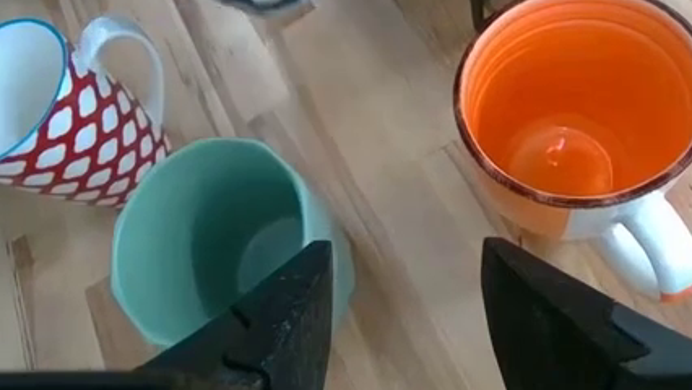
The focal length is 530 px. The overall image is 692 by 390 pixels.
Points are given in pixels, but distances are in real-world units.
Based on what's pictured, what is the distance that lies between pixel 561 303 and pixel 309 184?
0.816 ft

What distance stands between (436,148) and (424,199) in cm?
3.1

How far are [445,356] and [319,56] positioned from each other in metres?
0.200

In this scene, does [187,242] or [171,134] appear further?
[171,134]

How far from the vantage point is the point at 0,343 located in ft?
1.137

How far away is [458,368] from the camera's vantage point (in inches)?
10.36

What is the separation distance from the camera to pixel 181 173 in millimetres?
238

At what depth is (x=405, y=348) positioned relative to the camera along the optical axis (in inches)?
10.75

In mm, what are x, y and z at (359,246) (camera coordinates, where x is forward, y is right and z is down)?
(297, 8, 28)

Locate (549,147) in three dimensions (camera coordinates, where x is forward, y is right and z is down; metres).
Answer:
(0.271, 0.107, -0.025)

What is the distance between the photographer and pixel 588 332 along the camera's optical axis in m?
0.067

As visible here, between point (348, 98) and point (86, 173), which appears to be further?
point (348, 98)

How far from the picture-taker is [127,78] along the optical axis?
0.359 metres

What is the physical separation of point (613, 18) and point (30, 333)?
37.0cm

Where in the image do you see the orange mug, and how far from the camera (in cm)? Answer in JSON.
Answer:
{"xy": [587, 121], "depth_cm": 25.4}

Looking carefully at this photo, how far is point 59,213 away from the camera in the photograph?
14.39 inches

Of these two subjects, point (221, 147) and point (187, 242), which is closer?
point (221, 147)

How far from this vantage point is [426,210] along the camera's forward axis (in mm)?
292
